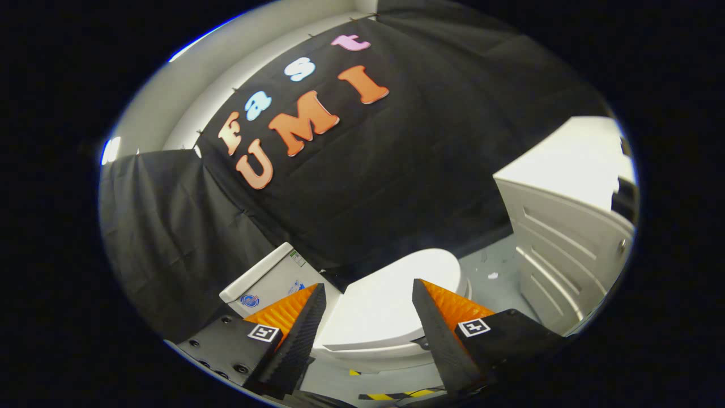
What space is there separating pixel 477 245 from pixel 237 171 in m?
1.854

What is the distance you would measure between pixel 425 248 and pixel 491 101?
1131mm

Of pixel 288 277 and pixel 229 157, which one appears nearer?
pixel 288 277

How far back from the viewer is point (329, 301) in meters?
0.616

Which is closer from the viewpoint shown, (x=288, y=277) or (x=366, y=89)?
(x=288, y=277)

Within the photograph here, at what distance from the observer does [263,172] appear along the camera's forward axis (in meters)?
1.149

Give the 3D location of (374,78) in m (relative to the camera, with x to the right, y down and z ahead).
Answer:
(0.032, -0.872, 0.797)

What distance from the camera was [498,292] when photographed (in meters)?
0.604

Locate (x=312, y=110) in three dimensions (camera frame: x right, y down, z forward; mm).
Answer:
(-338, -700, 926)

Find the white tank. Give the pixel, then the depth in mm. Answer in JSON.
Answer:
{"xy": [269, 277], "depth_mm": 489}

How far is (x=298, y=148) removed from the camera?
1034 mm

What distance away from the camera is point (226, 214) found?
1162mm

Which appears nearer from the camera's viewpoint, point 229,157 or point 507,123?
point 507,123

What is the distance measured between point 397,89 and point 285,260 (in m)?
1.098

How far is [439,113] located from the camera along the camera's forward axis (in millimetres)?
818

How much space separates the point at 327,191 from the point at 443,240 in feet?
2.616

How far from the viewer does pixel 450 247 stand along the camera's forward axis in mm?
1083

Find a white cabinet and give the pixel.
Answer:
(566, 255)

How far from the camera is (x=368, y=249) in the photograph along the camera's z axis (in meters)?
1.214
